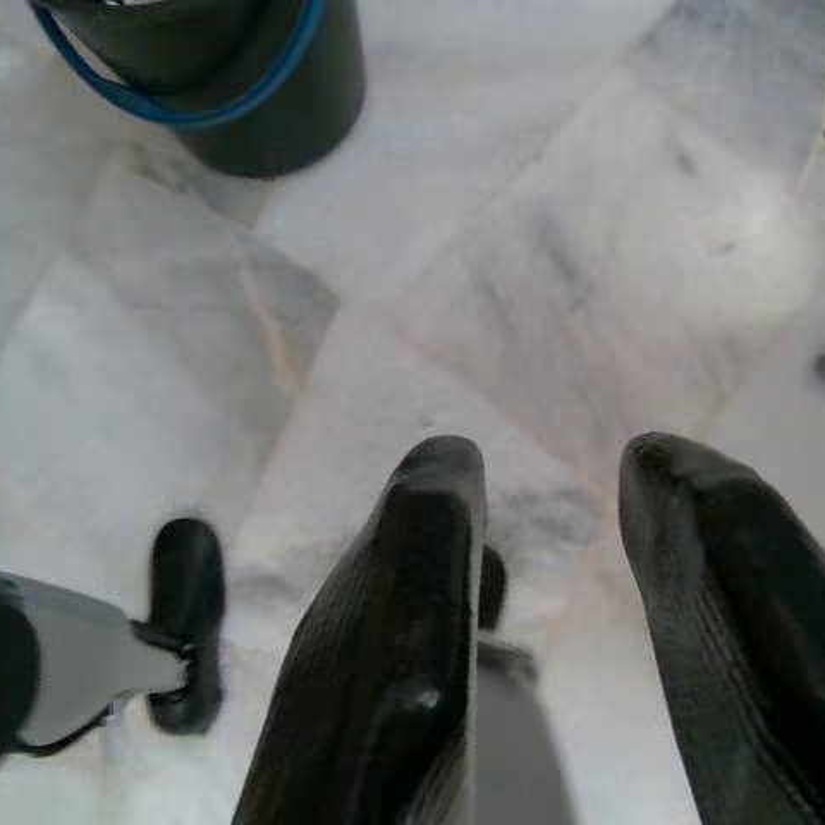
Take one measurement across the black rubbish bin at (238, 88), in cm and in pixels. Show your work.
Actual size ≈ 25.8 cm
Edge pixels: (93, 88), (365, 88)
Apparent size = 365 - 93 = 272 px
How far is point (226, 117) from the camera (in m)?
0.574
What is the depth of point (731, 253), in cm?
71.0
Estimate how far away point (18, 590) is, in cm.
37.2
